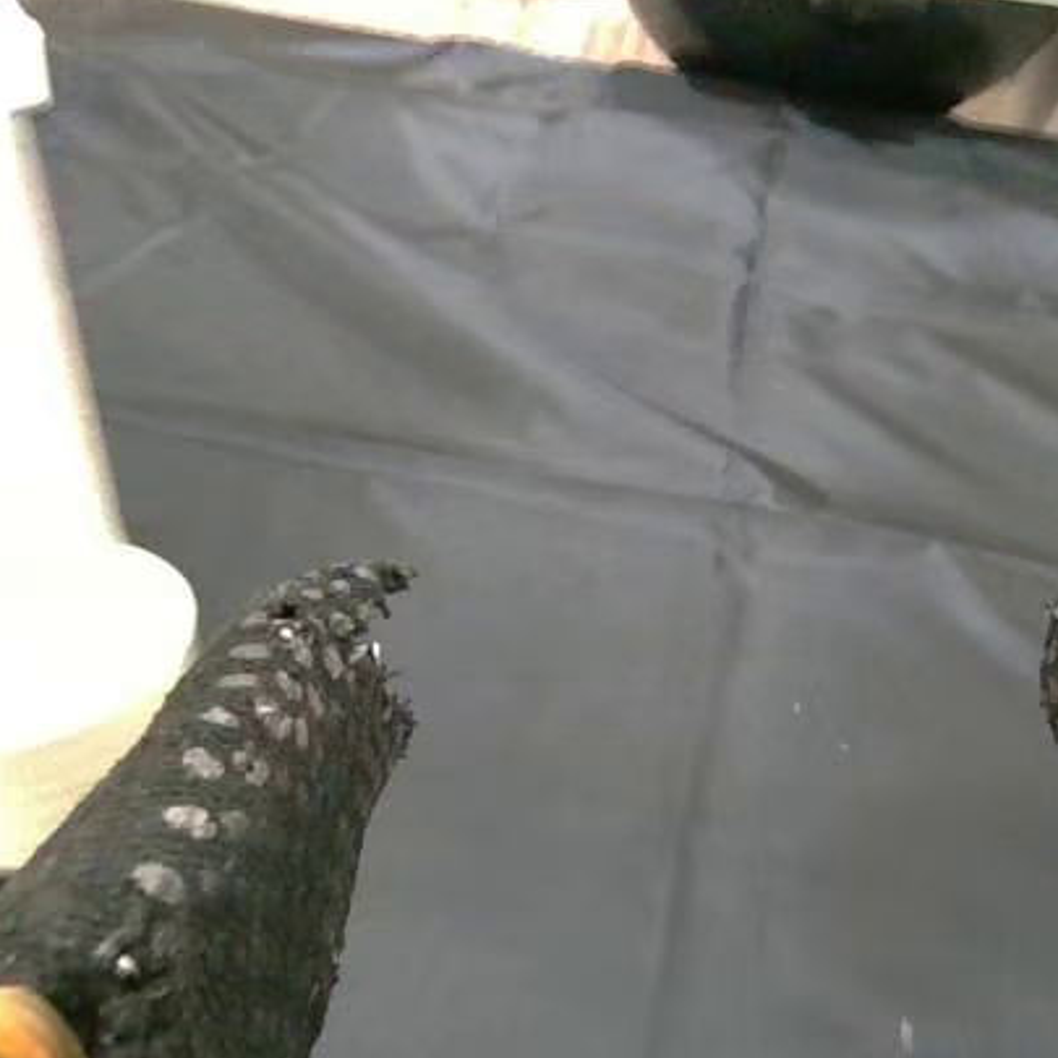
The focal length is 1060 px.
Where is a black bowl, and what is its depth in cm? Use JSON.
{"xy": [821, 35], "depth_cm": 76.9}
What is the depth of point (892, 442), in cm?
38.6
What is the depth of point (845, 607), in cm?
30.3
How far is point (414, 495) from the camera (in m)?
0.328
